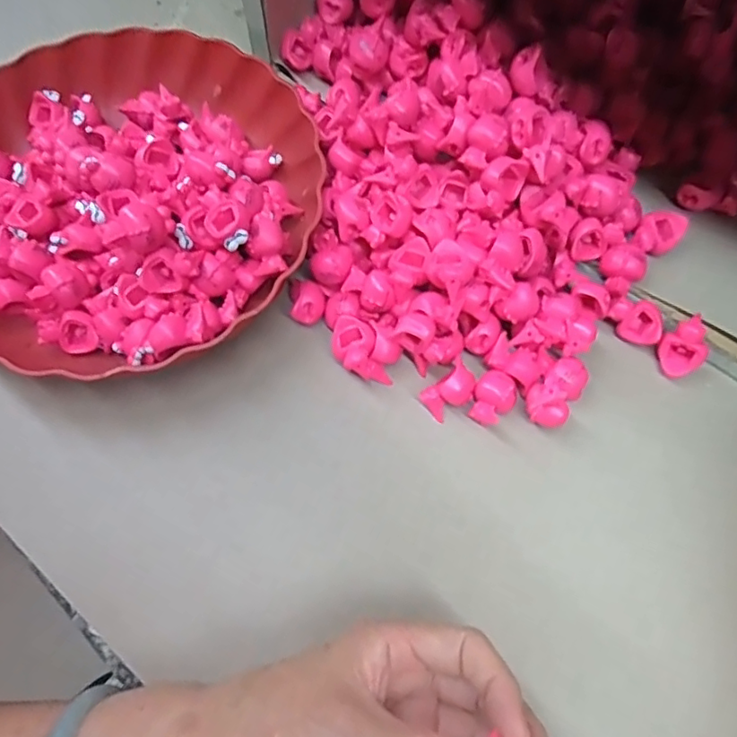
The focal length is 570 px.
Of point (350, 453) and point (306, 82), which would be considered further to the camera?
point (306, 82)

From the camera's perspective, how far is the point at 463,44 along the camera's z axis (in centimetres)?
33.9

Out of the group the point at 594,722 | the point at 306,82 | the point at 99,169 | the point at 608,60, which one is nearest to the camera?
the point at 594,722

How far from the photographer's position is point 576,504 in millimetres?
311

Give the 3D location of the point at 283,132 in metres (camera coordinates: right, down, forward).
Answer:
(-0.057, -0.158, 0.379)

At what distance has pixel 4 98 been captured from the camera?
0.38 meters

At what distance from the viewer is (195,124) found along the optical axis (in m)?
0.38

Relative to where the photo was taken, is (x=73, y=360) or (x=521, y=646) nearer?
(x=521, y=646)

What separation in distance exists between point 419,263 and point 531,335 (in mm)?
77

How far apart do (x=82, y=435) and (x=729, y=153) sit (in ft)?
1.45

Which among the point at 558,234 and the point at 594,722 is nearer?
the point at 594,722

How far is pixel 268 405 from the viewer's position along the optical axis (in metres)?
0.34

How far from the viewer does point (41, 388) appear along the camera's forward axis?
329 mm

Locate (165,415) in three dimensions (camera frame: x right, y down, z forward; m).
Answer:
(-0.120, 0.028, 0.335)

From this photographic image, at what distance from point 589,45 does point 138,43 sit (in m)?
0.30

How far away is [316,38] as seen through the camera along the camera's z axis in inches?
15.69

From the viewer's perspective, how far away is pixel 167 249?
1.038 feet

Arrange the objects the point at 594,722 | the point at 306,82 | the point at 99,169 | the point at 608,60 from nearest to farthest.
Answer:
1. the point at 594,722
2. the point at 99,169
3. the point at 608,60
4. the point at 306,82

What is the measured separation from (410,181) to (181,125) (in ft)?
0.55

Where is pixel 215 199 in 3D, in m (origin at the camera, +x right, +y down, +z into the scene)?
(-0.086, -0.095, 0.317)

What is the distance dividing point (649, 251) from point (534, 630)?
0.23 meters

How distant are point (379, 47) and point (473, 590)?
33.8 centimetres

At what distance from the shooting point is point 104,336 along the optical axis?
1.077ft
